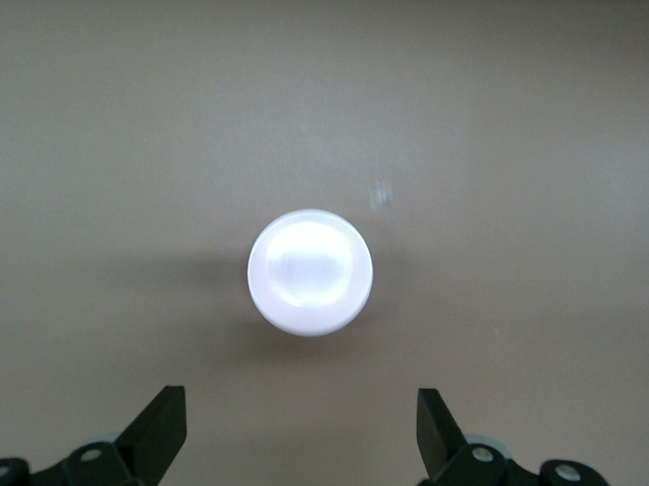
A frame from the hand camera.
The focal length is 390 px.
From the camera's point of view, is the surface at (326, 305) more than 600 mm away? (yes/no) Answer: No.
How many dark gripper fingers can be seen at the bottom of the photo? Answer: Two fingers
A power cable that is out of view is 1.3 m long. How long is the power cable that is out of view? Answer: 1.3 m
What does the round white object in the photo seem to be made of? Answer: It seems to be made of smooth plastic.
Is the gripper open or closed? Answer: The gripper is open, with a wide gap at its centre.
Compute the depth of the spot at (309, 271) in camera coordinates. Answer: 419 mm.
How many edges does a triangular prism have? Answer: Nine edges
If you stretched a string from the spot at (309, 271) straight to the surface at (607, 394), how long would it be? Answer: 399 mm.
